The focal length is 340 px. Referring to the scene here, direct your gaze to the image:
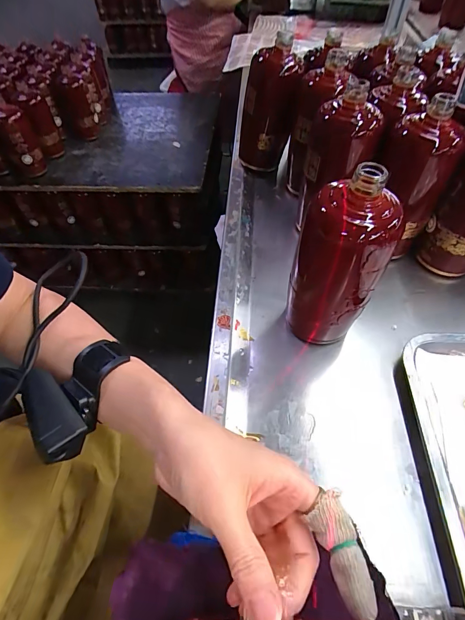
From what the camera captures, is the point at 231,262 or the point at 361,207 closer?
the point at 361,207

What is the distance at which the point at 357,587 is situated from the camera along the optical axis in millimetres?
193

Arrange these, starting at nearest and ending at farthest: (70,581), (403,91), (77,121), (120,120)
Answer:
(70,581)
(403,91)
(77,121)
(120,120)

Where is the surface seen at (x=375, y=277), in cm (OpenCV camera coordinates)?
(12.8, -2.9, 30.6)

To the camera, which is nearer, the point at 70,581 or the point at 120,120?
the point at 70,581

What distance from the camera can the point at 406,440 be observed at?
33.3 centimetres

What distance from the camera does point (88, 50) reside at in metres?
1.048

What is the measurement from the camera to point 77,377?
0.275 m

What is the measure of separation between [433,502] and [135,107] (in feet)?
4.160

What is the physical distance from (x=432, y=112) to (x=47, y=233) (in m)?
1.065

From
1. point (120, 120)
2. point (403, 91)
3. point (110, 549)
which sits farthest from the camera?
point (120, 120)

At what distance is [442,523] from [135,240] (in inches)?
39.88

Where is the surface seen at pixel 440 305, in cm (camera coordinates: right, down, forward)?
(26.7, -0.6, 44.1)

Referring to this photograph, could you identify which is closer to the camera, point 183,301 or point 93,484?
point 93,484

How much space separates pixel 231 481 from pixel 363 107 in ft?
1.342

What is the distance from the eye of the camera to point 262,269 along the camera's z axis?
0.468m

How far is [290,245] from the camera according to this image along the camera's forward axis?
0.492 m

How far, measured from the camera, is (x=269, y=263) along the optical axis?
1.560 feet

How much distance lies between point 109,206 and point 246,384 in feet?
2.759

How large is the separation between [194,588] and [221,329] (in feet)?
0.788

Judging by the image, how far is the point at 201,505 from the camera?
0.200 meters

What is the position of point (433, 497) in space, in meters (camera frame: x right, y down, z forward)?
(0.172, 0.160, 0.294)

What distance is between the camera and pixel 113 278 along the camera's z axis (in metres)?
1.205
